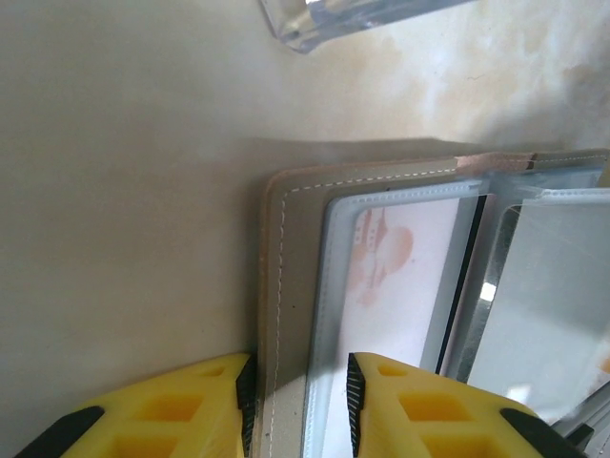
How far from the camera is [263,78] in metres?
0.069

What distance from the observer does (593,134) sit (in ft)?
0.521

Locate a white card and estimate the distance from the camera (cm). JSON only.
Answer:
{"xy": [400, 286], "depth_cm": 10.2}

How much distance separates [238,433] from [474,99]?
0.344 feet

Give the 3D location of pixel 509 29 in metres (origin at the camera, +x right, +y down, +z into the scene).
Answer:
(0.059, -0.056, 0.103)

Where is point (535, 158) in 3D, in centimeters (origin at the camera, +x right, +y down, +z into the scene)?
(8.0, -2.5, 12.6)

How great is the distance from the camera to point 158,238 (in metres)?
0.068

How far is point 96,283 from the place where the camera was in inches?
2.56

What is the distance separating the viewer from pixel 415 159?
0.324 ft

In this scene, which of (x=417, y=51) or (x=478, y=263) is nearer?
(x=417, y=51)

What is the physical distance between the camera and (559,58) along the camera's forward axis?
0.123 metres

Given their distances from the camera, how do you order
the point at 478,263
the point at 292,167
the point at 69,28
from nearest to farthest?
the point at 69,28, the point at 292,167, the point at 478,263

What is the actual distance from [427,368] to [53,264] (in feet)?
0.379

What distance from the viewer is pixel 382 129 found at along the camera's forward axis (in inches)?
3.53

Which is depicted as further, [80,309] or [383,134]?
[383,134]

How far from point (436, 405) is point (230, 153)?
6.1cm

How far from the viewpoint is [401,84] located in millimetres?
88

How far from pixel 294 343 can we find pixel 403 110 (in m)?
0.062
